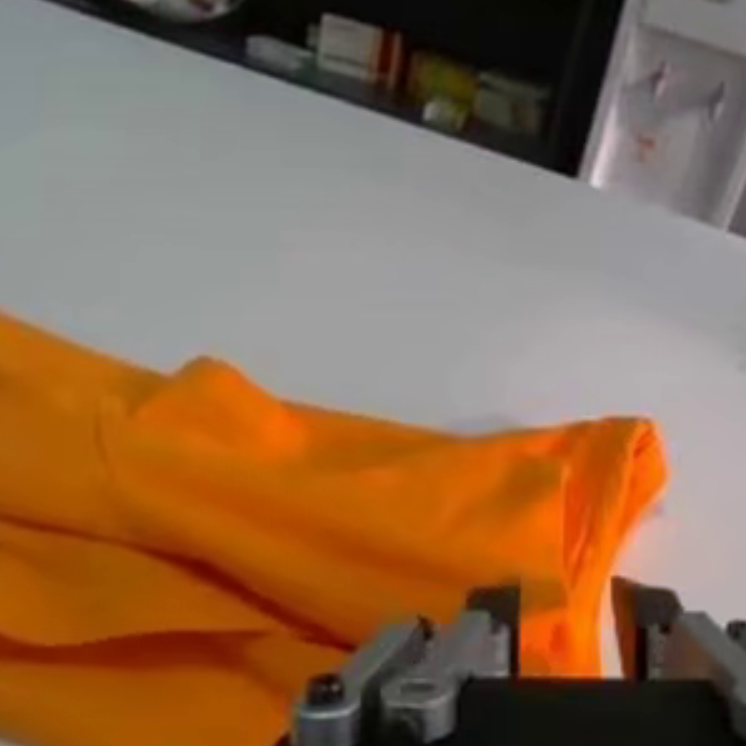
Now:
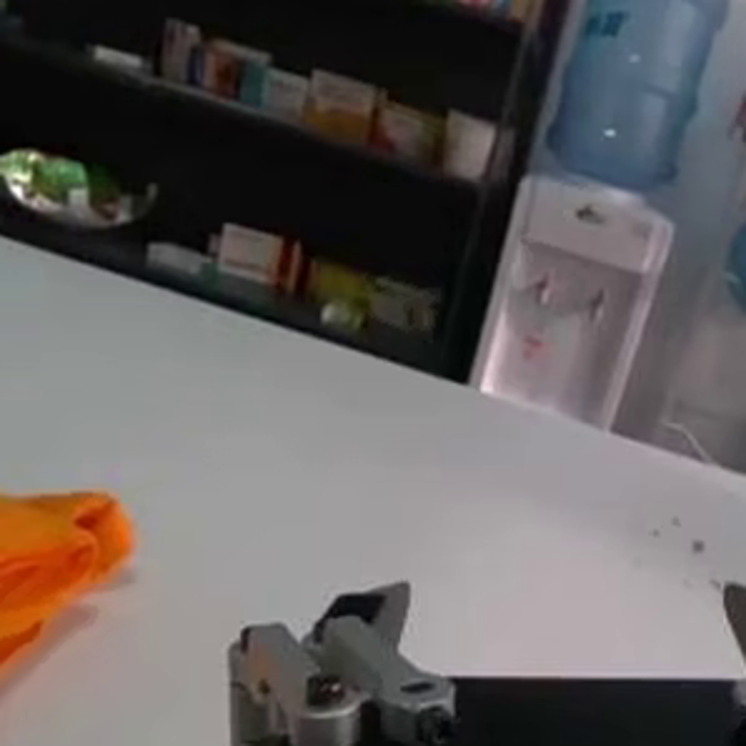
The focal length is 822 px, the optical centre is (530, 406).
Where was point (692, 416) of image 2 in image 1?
out of view
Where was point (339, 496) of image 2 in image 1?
[425, 286]
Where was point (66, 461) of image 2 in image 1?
[146, 241]
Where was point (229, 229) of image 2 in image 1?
[327, 19]
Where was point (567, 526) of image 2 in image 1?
[668, 326]
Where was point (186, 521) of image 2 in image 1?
[266, 305]
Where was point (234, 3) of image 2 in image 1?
out of view
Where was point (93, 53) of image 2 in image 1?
out of view
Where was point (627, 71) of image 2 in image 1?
out of view
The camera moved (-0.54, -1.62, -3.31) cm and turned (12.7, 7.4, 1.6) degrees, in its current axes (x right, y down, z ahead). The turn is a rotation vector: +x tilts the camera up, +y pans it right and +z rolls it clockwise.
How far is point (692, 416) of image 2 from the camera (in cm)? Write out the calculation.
Same point in image 1: out of view, so can't triangulate
Depth ≈ 201.3 cm
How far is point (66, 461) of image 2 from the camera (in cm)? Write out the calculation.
Same point in image 1: (146, 241)
Lens distortion: small
Without the rotation = (146, 241) rotated by (-12.7, -7.4, -1.6) degrees = (14, 433)
Disparity in x = 14 - 66 = -52 px
Pixels from centre = 14 - 530 = -516 px
Depth = (focal length · move right - pixels from centre · move ahead) / disparity = (822 · (-0.54) - (-516) · (-3.31)) / (-52) = (-443.88 - 1707.96) / (-52) = -2151.84 / (-52) = 41.4 cm
